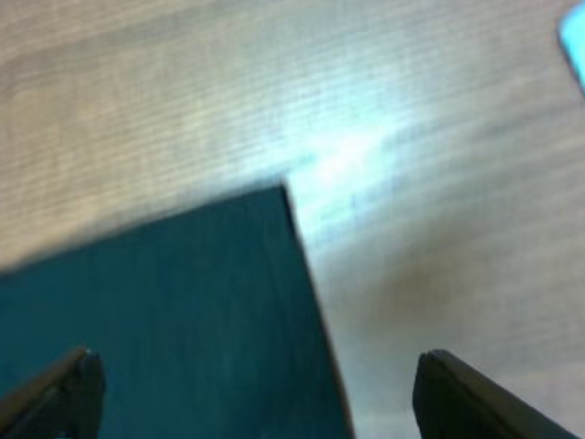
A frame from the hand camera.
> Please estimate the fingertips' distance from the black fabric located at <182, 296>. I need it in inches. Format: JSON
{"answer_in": 6.1}
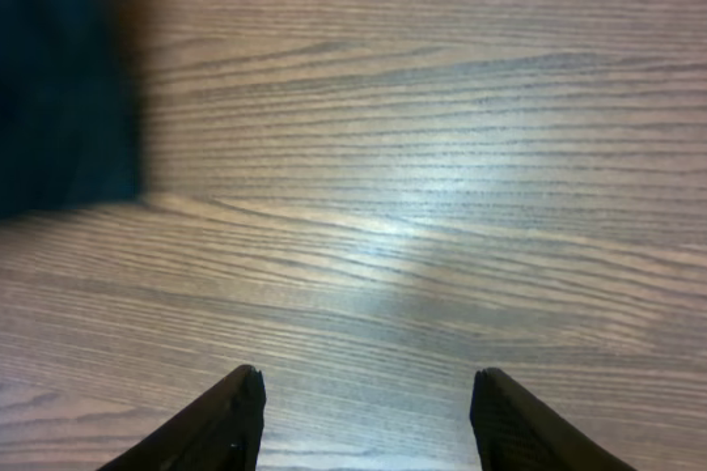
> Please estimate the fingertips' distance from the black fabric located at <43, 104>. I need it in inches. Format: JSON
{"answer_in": 14.8}
